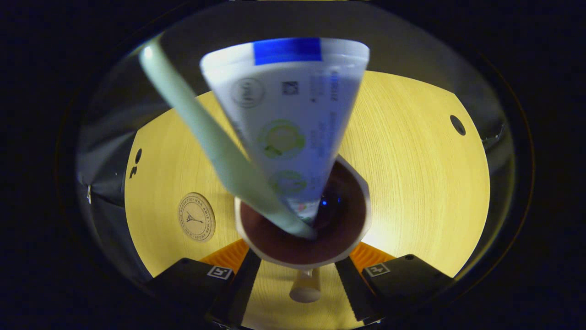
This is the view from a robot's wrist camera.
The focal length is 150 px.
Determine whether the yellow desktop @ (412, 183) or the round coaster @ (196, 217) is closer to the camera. Between the yellow desktop @ (412, 183) and the round coaster @ (196, 217), the one that comes first in depth is the yellow desktop.
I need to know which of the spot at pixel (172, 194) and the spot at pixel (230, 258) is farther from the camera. Depth comparison of the spot at pixel (172, 194) and the spot at pixel (230, 258): the farther is the spot at pixel (172, 194).
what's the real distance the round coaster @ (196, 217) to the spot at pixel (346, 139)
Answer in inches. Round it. The spot at pixel (346, 139) lies at a distance from the round coaster @ (196, 217) of about 10 inches.
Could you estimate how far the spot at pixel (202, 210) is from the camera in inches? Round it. The camera sees the spot at pixel (202, 210) at a depth of 7 inches.
